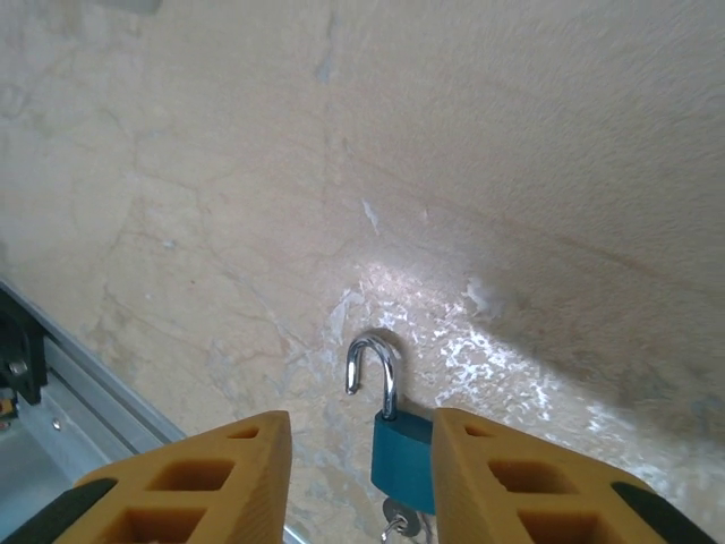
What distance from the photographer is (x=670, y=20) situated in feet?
0.28

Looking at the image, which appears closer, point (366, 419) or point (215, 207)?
point (366, 419)

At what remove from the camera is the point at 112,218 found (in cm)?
22.4

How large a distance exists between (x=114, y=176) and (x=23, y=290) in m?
0.18

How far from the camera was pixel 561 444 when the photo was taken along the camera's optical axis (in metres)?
0.11

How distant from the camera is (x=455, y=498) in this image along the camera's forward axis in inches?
2.95

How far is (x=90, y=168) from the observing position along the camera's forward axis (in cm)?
22.7

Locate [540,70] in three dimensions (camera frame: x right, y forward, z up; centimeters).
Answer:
(4.0, 9.9, 4.4)

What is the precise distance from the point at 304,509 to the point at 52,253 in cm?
22.2

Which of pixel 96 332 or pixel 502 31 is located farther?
pixel 96 332

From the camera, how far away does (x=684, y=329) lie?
0.09m

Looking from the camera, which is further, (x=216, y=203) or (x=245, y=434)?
(x=216, y=203)

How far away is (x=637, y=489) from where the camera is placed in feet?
0.21

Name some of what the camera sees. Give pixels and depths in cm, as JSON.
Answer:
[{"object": "table", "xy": [510, 170], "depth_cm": 10.7}, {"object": "metal rail", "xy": [68, 391], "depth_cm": 31.2}, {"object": "key", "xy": [395, 525], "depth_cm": 14.5}, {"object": "padlock", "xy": [404, 459], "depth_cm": 13.1}]

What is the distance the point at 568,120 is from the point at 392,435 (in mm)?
96

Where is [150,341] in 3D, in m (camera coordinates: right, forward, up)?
(-0.107, 0.227, -0.037)

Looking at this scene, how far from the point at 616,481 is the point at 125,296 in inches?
9.18

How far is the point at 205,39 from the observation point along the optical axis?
0.521ft
